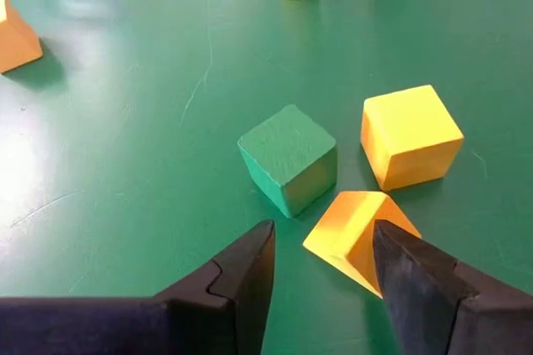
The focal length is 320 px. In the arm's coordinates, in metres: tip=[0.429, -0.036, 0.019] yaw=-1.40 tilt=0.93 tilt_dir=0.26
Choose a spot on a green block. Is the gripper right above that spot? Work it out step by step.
Green block: at (288, 146)
Going straight down, the gripper lands at: (328, 247)
Error right in the picture: about -0.013 m
Error up in the picture: about 0.035 m
Picture right, in the arm's axes = (cos(yaw), sin(yaw)) = (cos(-1.40), sin(-1.40)) = (0.170, -0.985)
Picture up, in the arm's axes = (-sin(yaw), cos(yaw)) = (0.985, 0.170)
Move = error right * picture right + error up * picture up = -0.013 * (0.170, -0.985) + 0.035 * (0.985, 0.170) = (0.032, 0.019) m
Goal = tip + move = (0.429, -0.036) + (0.032, 0.019) = (0.461, -0.017) m
Length of the move = sqrt(0.032^2 + 0.019^2) = 0.037 m
Lined up (within 0.02 m)? 0.037 >= 0.02, so no
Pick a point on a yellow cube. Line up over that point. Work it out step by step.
Yellow cube: at (411, 136)
Going straight down, the gripper lands at: (328, 247)
Error right in the picture: about 0.033 m
Error up in the picture: about 0.036 m
Picture right, in the arm's axes = (cos(yaw), sin(yaw)) = (cos(-1.40), sin(-1.40)) = (0.170, -0.985)
Picture up, in the arm's axes = (-sin(yaw), cos(yaw)) = (0.985, 0.170)
Move = error right * picture right + error up * picture up = 0.033 * (0.170, -0.985) + 0.036 * (0.985, 0.170) = (0.041, -0.026) m
Goal = tip + move = (0.429, -0.036) + (0.041, -0.026) = (0.470, -0.062) m
Length of the move = sqrt(0.041^2 + (-0.026)^2) = 0.049 m
Lined up before moving (within 0.02 m)? 0.049 >= 0.02, so no
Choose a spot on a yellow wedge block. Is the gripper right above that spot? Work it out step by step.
Yellow wedge block: at (10, 40)
Going straight down, the gripper lands at: (328, 247)
Error right in the picture: about -0.205 m
Error up in the picture: about 0.150 m
Picture right, in the arm's axes = (cos(yaw), sin(yaw)) = (cos(-1.40), sin(-1.40)) = (0.170, -0.985)
Picture up, in the arm's axes = (-sin(yaw), cos(yaw)) = (0.985, 0.170)
Move = error right * picture right + error up * picture up = -0.205 * (0.170, -0.985) + 0.150 * (0.985, 0.170) = (0.113, 0.227) m
Goal = tip + move = (0.429, -0.036) + (0.113, 0.227) = (0.542, 0.191) m
Length of the move = sqrt(0.113^2 + 0.227^2) = 0.254 m
Lined up (within 0.02 m)? 0.254 >= 0.02, so no
